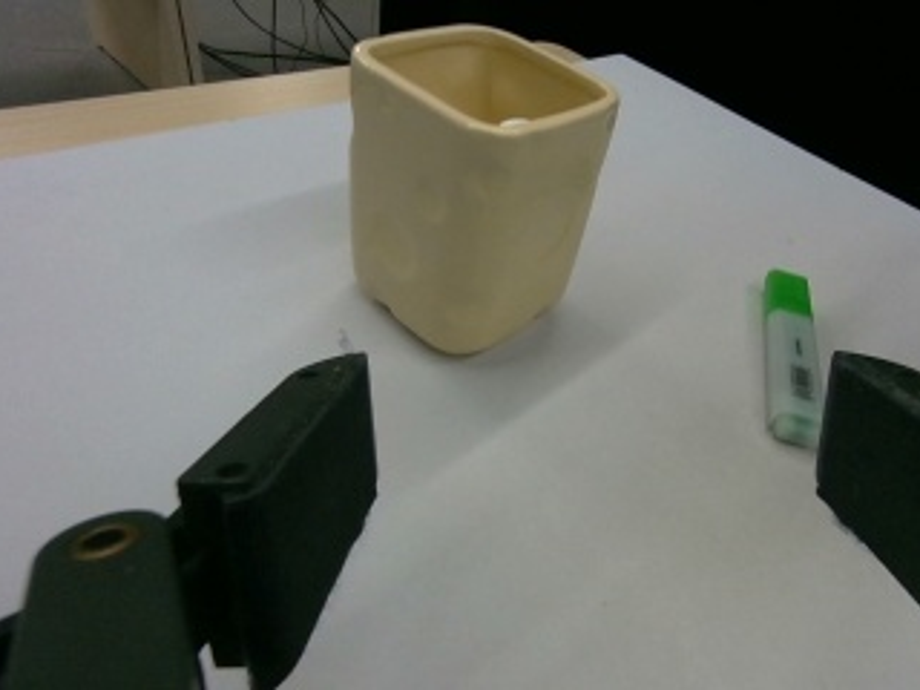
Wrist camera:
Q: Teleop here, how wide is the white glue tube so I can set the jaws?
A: 2.6cm
